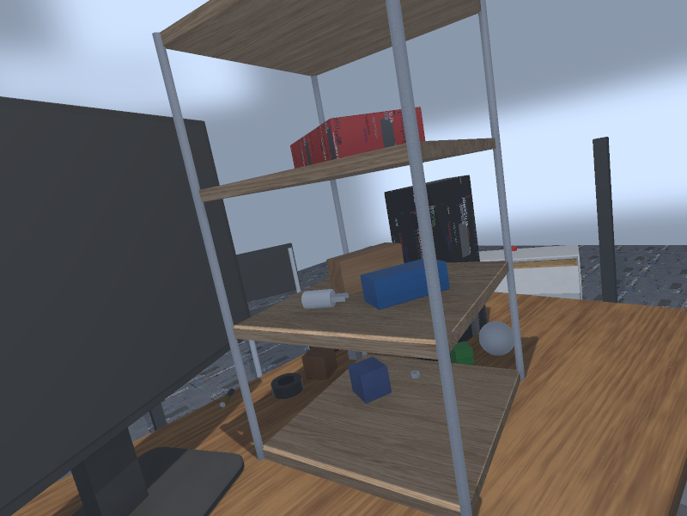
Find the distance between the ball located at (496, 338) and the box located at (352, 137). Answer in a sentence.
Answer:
That's roughly 43.6cm.
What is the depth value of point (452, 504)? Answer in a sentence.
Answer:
The depth is 37.9cm.
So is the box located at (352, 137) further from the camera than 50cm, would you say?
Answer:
no
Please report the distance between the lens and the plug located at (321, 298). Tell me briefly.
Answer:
About 48.6cm from the camera.
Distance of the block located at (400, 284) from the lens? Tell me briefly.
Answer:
Depth: 45.6cm.
